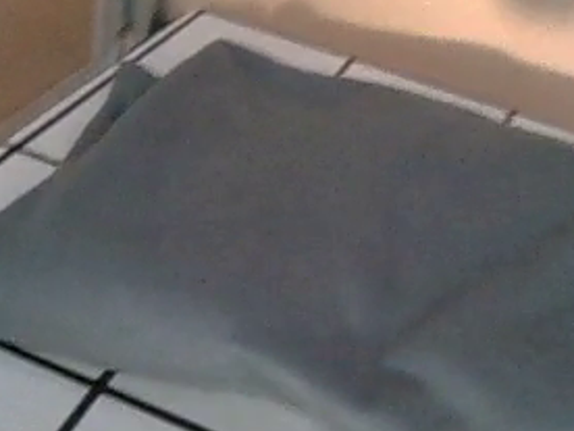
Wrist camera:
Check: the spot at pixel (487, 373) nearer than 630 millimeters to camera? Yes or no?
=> Yes.
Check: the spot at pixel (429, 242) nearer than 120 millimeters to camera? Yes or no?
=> No.
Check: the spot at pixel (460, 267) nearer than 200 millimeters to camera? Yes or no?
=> No.
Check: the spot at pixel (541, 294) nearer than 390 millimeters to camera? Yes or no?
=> Yes.
